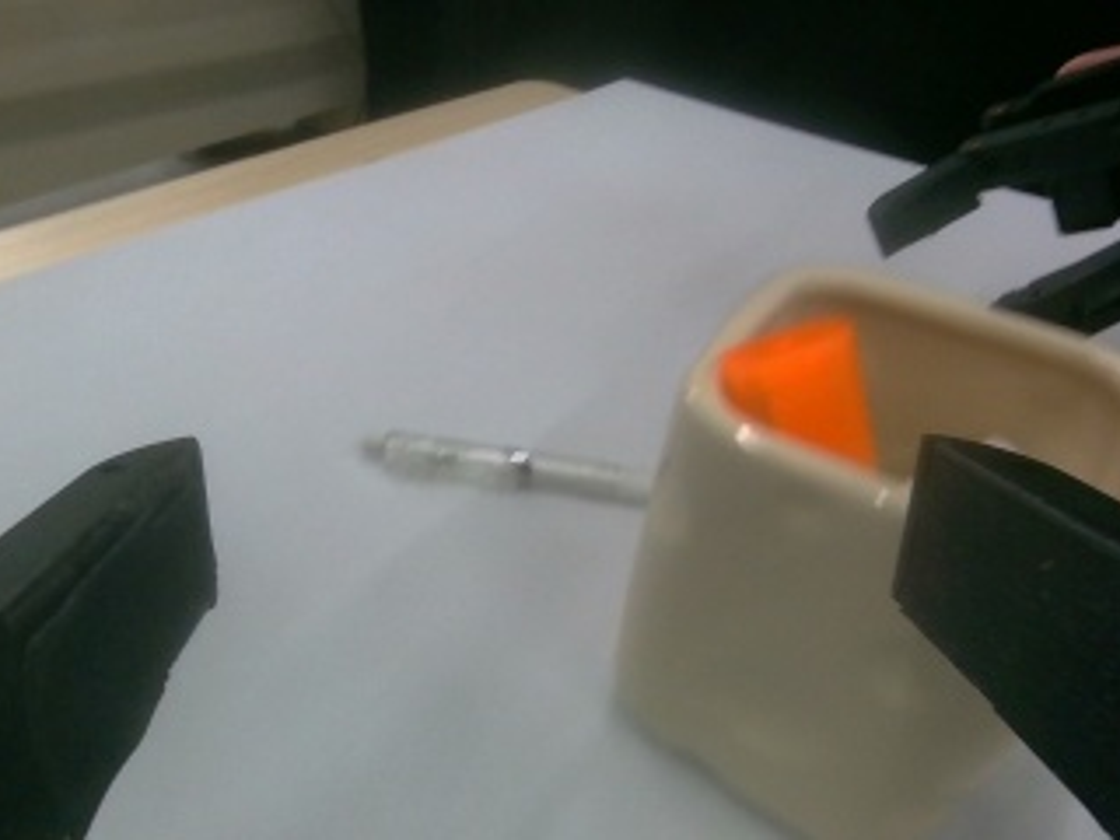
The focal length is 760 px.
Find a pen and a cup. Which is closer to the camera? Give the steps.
Pen: pixel (509, 467), depth ~ 26.9 cm
Cup: pixel (803, 596), depth ~ 13.9 cm
Compare the depths: 13.9 < 26.9
Closer: cup
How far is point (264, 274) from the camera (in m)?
0.377
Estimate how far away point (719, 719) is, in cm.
17.3
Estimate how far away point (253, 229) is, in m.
0.415
